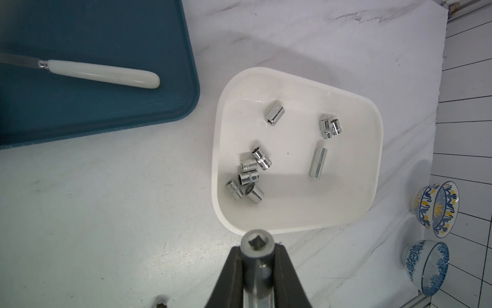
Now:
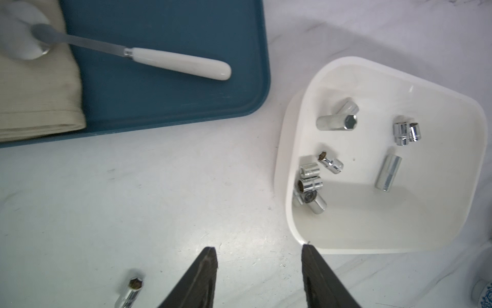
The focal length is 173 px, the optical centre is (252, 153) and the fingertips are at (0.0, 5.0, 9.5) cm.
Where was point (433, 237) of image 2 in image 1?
[350, 211]
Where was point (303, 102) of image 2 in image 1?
[224, 106]
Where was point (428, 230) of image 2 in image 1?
[348, 206]
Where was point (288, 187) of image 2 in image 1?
[212, 184]
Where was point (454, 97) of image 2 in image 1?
[352, 98]
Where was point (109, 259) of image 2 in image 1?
[39, 274]
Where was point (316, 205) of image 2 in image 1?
[254, 195]
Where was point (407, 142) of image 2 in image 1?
[330, 135]
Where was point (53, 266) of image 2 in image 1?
out of view
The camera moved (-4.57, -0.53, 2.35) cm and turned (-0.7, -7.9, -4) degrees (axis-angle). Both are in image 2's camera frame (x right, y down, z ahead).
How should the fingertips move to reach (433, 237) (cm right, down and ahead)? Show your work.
Same point in image 1: (350, 211)
Lens distortion: small
Without the rotation = (350, 211) rotated by (0.7, 7.9, 4) degrees = (379, 222)
Shift in x = 379 - 433 = -54 px
Pixels from centre = 379 - 252 = 127 px
Depth = (focal length × move right - pixels from centre × move ahead) / shift = (173 × (-4.57) - 127 × 2.35) / (-54) = (-790.61 - 298.45) / (-54) = -1089.06 / (-54) = 20.2 cm
Right of the camera ≈ 21.2 cm
Down from the camera ≈ 9.2 cm
Offset = (right, down, depth) - fingertips = (21.2, 9.2, 20.2) - (0.0, 5.0, 9.5) = (21.2, 4.2, 10.7) cm
Is that point where the fingertips would close? no
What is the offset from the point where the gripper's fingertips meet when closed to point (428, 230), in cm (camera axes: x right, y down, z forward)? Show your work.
Same point in image 1: (348, 206)
Lens distortion: small
Without the rotation = (348, 206) rotated by (0.7, 7.9, 4) degrees = (377, 216)
Shift in x = 377 - 428 = -51 px
Pixels from centre = 377 - 252 = 125 px
Depth = (focal length × move right - pixels from centre × move ahead) / shift = (173 × (-4.57) - 125 × 2.35) / (-51) = (-790.61 - 293.75) / (-51) = -1084.36 / (-51) = 21.3 cm
Right of the camera ≈ 21.7 cm
Down from the camera ≈ 8.8 cm
Offset = (right, down, depth) - fingertips = (21.7, 8.8, 21.3) - (0.0, 5.0, 9.5) = (21.7, 3.8, 11.8) cm
Is that point where the fingertips would close? no
